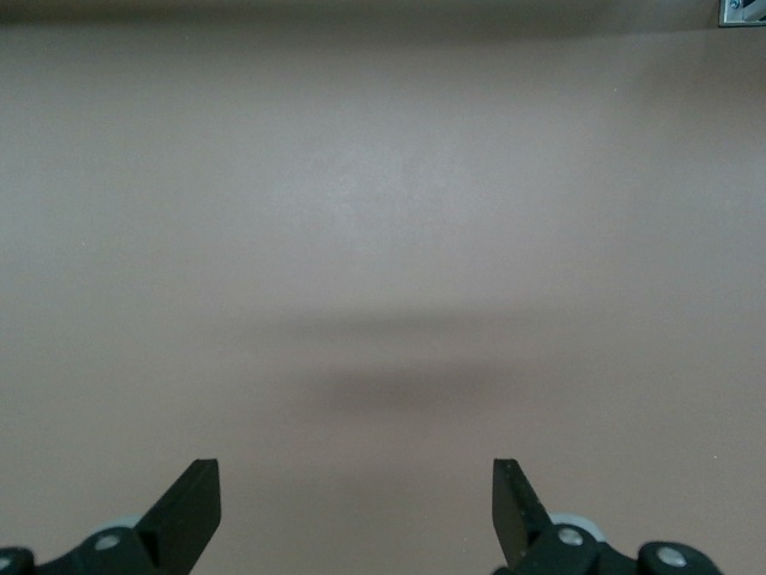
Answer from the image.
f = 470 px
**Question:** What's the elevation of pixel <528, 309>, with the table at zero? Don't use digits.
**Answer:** zero millimetres

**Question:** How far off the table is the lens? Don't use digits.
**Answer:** five hundred seventy-one millimetres

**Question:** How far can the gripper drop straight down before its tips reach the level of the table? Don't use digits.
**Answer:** four hundred fourteen millimetres

